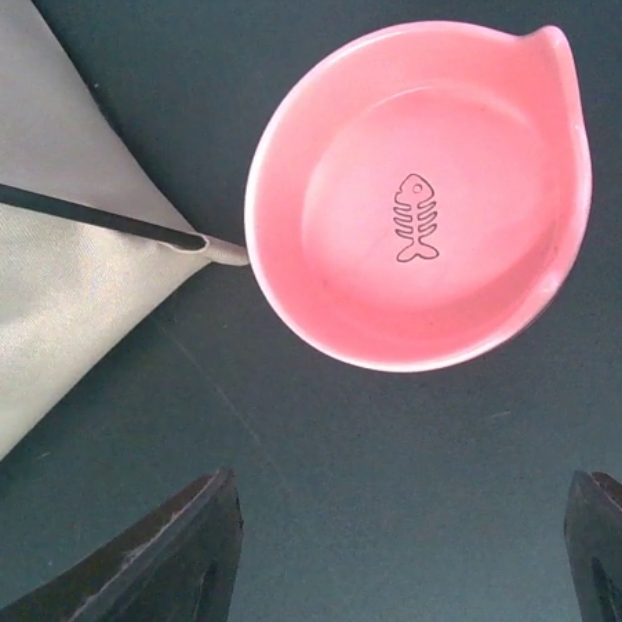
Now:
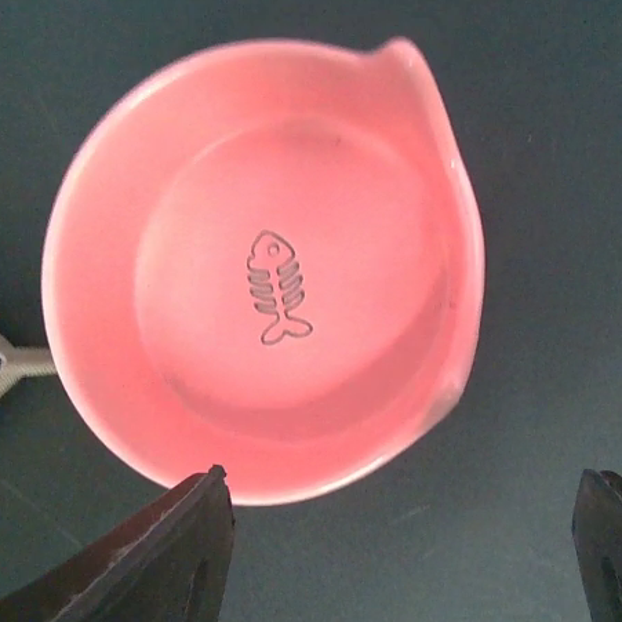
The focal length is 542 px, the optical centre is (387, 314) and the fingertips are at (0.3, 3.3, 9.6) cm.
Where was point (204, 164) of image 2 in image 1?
[375, 114]
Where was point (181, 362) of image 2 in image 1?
[331, 267]
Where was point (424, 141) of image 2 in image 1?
[555, 110]
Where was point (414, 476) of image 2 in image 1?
[501, 385]
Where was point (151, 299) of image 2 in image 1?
[315, 216]
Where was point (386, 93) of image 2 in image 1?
[531, 69]
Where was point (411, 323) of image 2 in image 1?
[519, 260]
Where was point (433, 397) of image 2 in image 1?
[527, 301]
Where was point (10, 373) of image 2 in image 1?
[207, 255]
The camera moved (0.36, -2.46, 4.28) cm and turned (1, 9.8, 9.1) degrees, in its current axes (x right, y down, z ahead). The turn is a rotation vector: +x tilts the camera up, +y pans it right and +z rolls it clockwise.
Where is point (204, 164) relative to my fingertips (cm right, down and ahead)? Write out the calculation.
Same point in image 1: (375, 114)
Lens distortion: small
With the camera's turn undone = (375, 114) rotated by (-1, -9.8, -9.1) degrees = (250, 132)
Disparity in x = 250 − 204 = 46 px
Pixels from centre = 250 − 387 = -137 px
Depth = (focal length × move right − pixels from centre × move ahead) ÷ disparity = (542 × 0.36 − (-137) × 4.28) ÷ 46 = (195.12 − (-586.36)) ÷ 46 = 781.48 ÷ 46 = 17.0 cm
Right of the camera = (x − centre x) × depth ÷ focal length = (204 − 387) × 17.0 ÷ 542 = -5.7 cm
Down from the camera = (y − centre y) × depth ÷ focal length = (164 − 314) × 17.0 ÷ 542 = -4.7 cm
Offset = (right, down, depth) − fingertips = (-5.7, -4.7, 17.0) − (0.3, 3.3, 9.6) = (-6.0, -8.0, 7.4) cm
Would closing now pinch that exact spot? no
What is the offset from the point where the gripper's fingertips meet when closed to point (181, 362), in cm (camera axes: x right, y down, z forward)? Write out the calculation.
Same point in image 1: (331, 267)
Lens distortion: small
With the camera's turn undone = (331, 267) rotated by (-1, -9.8, -9.1) degrees = (229, 292)
Disparity in y = 292 − 362 = -70 px
Pixels from centre = 292 − 314 = -22 px
Depth = (focal length × move down − pixels from centre × move ahead) ÷ disparity = (542 × (-2.46) − (-22) × 4.28) ÷ (-70) = (-1333.32 − (-94.16)) ÷ (-70) = -1239.16 ÷ (-70) = 17.7 cm
Right of the camera = (x − centre x) × depth ÷ focal length = (181 − 387) × 17.7 ÷ 542 = -6.7 cm
Down from the camera = (y − centre y) × depth ÷ focal length = (362 − 314) × 17.7 ÷ 542 = 1.6 cm
Offset = (right, down, depth) − fingertips = (-6.7, 1.6, 17.7) − (0.3, 3.3, 9.6) = (-7.0, -1.7, 8.1) cm
Would closing now pinch that exact spot? no
